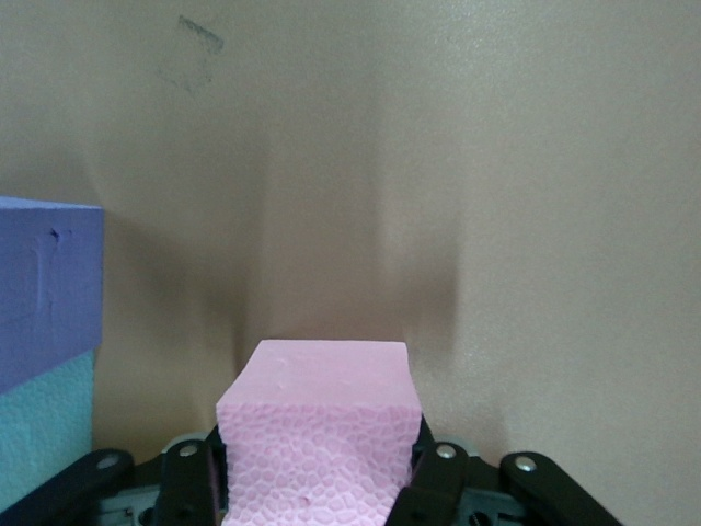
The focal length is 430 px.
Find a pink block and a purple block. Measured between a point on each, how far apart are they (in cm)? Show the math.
Pink block: at (320, 416), depth: about 12.3 cm
Purple block: at (49, 240), depth: about 14.7 cm
Offset across the image: about 11.0 cm
Depth offset = 14.7 - 12.3 = 2.4 cm
Distance = sqrt(offset across the image^2 + depth offset^2) = sqrt(11.0^2 + 2.4^2) = 11.3 cm
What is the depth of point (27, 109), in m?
0.171
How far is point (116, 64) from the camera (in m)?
0.167
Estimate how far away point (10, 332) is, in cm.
13.4
